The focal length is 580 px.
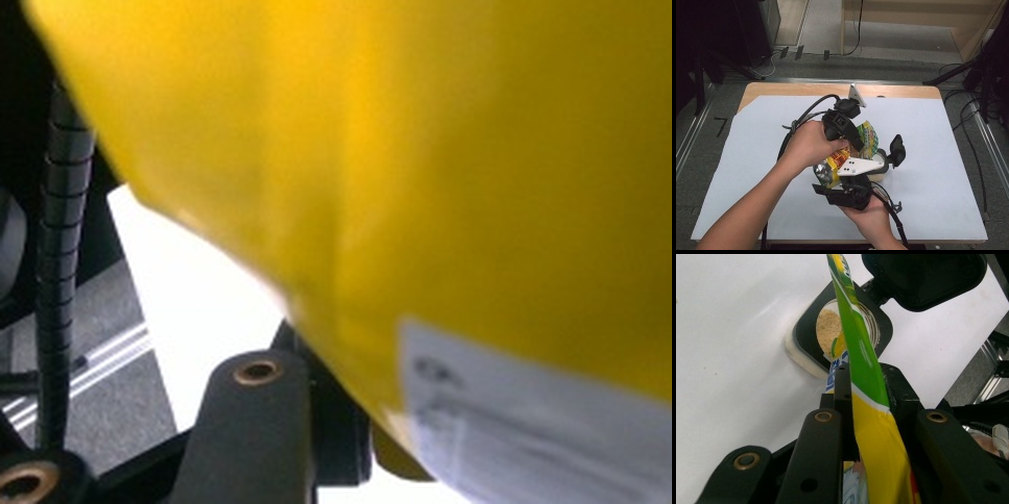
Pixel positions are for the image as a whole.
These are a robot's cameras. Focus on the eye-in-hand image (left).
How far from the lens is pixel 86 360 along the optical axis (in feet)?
4.537

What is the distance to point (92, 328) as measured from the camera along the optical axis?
1442 mm

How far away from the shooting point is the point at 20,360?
1437 mm

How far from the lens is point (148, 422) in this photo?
1225mm

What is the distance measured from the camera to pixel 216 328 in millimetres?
303

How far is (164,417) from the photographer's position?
1.220 meters

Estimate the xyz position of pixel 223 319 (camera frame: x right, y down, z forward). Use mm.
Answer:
(-55, 34, 304)

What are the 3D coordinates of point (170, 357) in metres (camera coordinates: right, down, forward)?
(-0.080, 0.052, 0.302)

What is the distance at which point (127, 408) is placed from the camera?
1.264 meters

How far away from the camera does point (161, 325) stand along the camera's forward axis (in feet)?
1.050

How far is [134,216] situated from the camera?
1.314ft
